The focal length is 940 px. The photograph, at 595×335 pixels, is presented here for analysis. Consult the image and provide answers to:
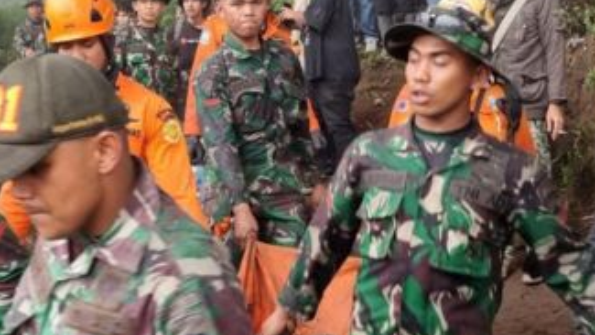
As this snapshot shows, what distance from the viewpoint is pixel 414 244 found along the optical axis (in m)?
3.02

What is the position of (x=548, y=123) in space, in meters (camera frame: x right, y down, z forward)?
(1.49, -0.26, 5.80)

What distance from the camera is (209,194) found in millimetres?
5053

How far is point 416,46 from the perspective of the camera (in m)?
3.10

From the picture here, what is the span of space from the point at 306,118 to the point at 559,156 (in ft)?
9.95

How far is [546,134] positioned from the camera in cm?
666

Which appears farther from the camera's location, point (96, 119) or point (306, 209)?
point (306, 209)

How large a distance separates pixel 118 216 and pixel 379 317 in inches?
52.4

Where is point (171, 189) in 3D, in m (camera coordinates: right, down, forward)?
(-0.57, 0.10, 4.14)

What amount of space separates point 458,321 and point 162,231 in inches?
54.9

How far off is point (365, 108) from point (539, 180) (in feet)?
23.1

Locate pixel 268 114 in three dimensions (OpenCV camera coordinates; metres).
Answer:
(-0.16, -0.28, 5.05)

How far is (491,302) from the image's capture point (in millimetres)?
3131

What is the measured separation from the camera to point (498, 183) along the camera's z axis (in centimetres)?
301

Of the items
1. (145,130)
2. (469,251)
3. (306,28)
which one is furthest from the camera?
(306,28)

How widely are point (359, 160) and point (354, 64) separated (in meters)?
4.67

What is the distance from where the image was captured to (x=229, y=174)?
16.0 feet

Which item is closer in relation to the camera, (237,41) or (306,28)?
(237,41)

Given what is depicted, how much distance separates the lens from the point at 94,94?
189 cm

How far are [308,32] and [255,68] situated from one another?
2.84 meters

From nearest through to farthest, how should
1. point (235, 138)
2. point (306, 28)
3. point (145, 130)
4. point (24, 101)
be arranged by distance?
point (24, 101)
point (145, 130)
point (235, 138)
point (306, 28)

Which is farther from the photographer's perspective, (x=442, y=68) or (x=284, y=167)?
(x=284, y=167)

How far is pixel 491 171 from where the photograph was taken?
302 centimetres
